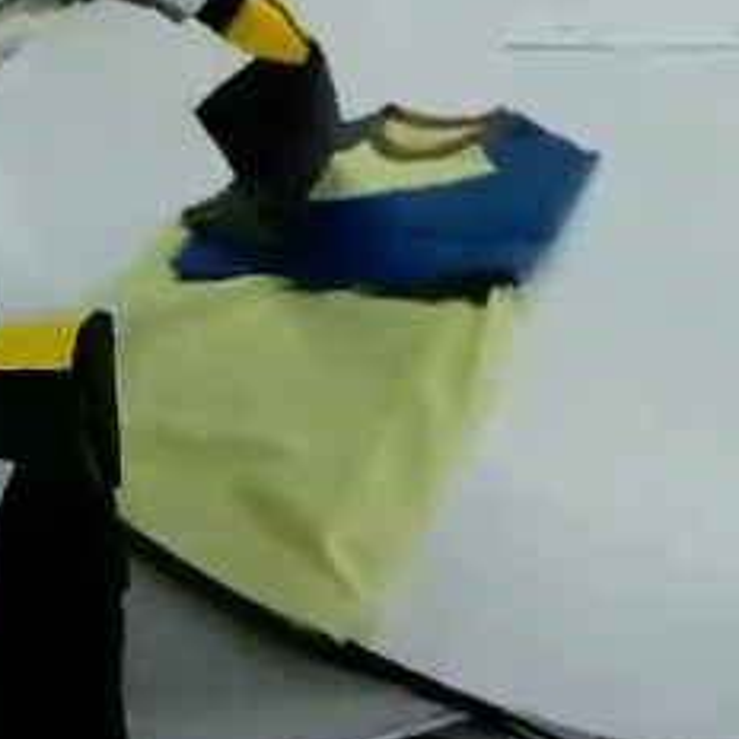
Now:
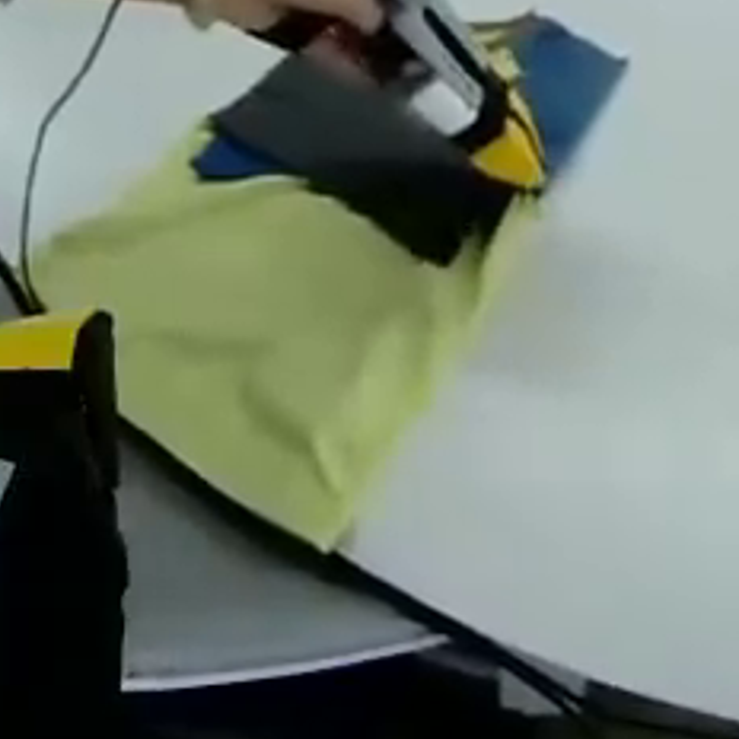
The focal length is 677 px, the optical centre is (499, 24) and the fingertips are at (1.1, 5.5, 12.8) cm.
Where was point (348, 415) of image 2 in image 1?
[356, 512]
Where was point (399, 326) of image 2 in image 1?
[398, 419]
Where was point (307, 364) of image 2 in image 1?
[308, 460]
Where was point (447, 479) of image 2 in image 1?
[458, 567]
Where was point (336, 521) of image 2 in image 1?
[351, 615]
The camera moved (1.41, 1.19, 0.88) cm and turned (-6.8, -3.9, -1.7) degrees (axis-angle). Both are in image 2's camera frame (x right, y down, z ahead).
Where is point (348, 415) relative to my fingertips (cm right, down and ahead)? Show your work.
Match in image 1: (356, 512)
Lens distortion: too large to triangulate
Depth: about 27.1 cm
Right of the camera: about -7.0 cm
Down from the camera: about 18.2 cm
From the fingertips = (right, down, depth) - fingertips = (-7.0, 18.2, 27.1) - (1.1, 5.5, 12.8) = (-8.1, 12.7, 14.3) cm
If I closed now, would that point be between the fingertips? no
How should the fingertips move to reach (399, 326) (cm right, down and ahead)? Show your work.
Match in image 1: (398, 419)
Lens distortion: too large to triangulate
Depth: about 32.3 cm
Right of the camera: about -5.2 cm
Down from the camera: about 15.7 cm
From the fingertips = (right, down, depth) - fingertips = (-5.2, 15.7, 32.3) - (1.1, 5.5, 12.8) = (-6.3, 10.2, 19.5) cm
If I closed now, would that point be between the fingertips? no
